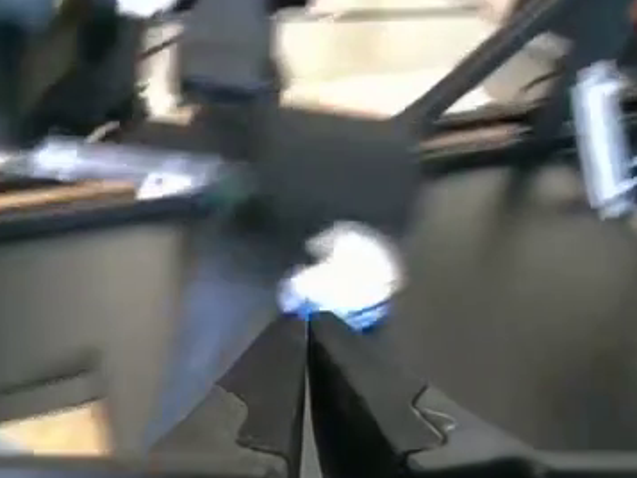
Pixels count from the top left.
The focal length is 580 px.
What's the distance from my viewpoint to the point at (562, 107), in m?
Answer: 0.639 m
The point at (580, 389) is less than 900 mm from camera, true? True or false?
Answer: true
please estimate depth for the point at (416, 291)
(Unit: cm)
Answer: 48.4 cm
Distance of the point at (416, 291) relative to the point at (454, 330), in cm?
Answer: 4.4 cm
